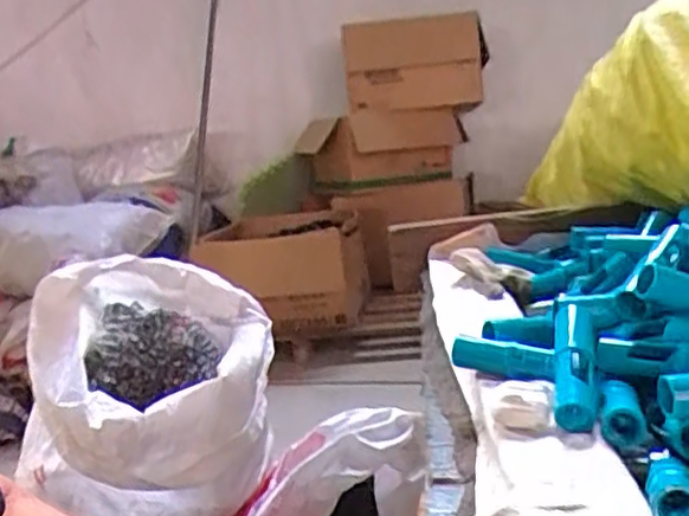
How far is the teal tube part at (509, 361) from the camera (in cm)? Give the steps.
Edge pixels: (451, 353), (553, 365)
Physical size ≈ 9.0 cm
Size in the image = sqrt((553 - 451)^2 + (365 - 353)^2) = 103 px
Focal length ≈ 730 px
Distance from the camera = focal length * physical size / size in the image = 730 * 9.0 / 103 = 63.8 cm
